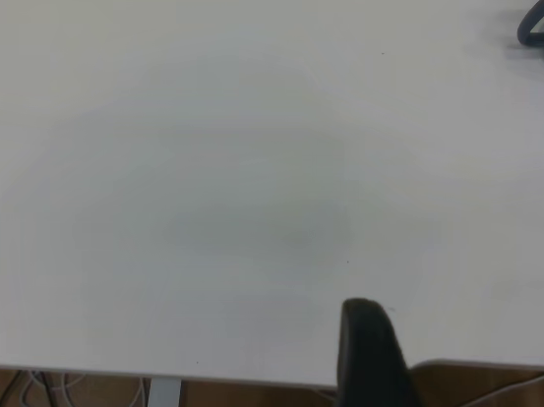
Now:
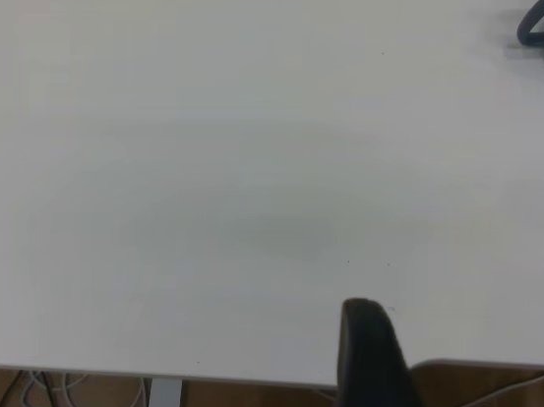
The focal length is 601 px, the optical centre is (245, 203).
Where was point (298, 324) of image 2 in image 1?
[297, 325]
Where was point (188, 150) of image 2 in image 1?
[187, 150]
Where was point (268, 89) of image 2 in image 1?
[267, 89]
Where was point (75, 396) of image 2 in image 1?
[74, 396]
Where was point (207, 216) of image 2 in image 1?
[206, 216]
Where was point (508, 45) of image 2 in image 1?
[508, 45]
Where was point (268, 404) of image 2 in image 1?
[267, 404]
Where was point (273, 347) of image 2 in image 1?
[273, 347]
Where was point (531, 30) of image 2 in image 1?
[531, 31]
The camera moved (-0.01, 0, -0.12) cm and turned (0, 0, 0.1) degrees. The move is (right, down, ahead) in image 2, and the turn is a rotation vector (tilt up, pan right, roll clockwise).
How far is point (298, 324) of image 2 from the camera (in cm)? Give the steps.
In image 1: (297, 325)
Lens distortion: small
Without the rotation = (297, 325) rotated by (0, 0, -0.1) degrees = (297, 325)
Shift in x = 297 - 298 = -1 px, too small to triangulate
Estimated depth ≈ 46.7 cm
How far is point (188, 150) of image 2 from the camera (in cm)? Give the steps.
In image 1: (187, 150)
Lens distortion: small
Without the rotation = (187, 150) rotated by (0, 0, -0.1) degrees = (187, 150)
Shift in x = 187 - 188 = -1 px, too small to triangulate
Estimated depth ≈ 54.2 cm
